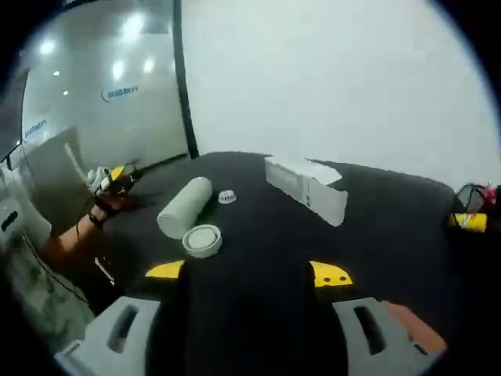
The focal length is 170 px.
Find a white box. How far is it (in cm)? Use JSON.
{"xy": [307, 188], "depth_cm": 29.0}
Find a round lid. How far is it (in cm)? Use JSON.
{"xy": [203, 240], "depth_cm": 23.2}
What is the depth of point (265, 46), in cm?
50.4
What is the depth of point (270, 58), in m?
0.523
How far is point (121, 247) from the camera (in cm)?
23.8
